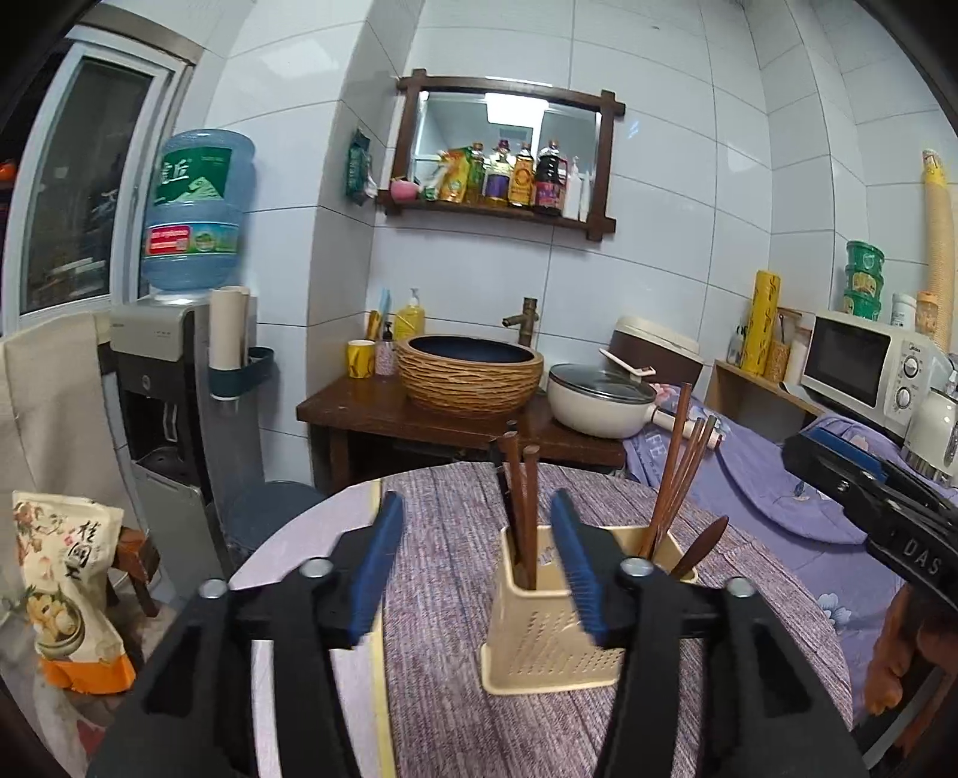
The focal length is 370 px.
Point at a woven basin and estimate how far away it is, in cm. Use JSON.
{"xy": [470, 374], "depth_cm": 79.6}
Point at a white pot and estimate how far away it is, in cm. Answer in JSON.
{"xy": [602, 398], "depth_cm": 78.0}
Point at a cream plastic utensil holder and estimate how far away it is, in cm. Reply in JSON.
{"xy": [548, 638], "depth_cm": 21.9}
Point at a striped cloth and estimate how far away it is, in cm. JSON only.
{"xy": [437, 575], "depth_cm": 39.0}
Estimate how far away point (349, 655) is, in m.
0.266
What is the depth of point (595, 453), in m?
0.799
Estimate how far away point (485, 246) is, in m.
1.112
